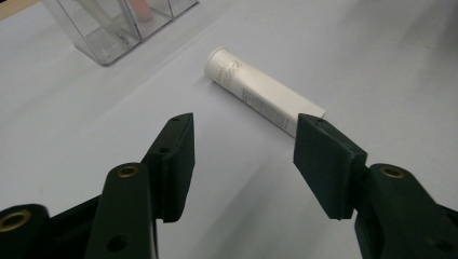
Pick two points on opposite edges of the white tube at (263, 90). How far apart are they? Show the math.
True size ≈ 2.4 cm
Endpoints: (253, 107), (271, 78)
Size in pixels = √((271 − 253)² + (107 − 78)²) = 34 px
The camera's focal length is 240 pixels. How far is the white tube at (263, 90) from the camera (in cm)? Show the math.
Distance = focal length × true size ÷ size in pixels = 240 × 2.4 ÷ 34 = 16.9 cm
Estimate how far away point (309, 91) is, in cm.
18.1
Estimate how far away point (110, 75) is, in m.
0.206
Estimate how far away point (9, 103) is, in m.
0.197
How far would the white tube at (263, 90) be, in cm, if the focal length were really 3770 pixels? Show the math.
Distance = focal length × true size ÷ size in pixels = 3770 × 2.4 ÷ 34 = 266.1 cm
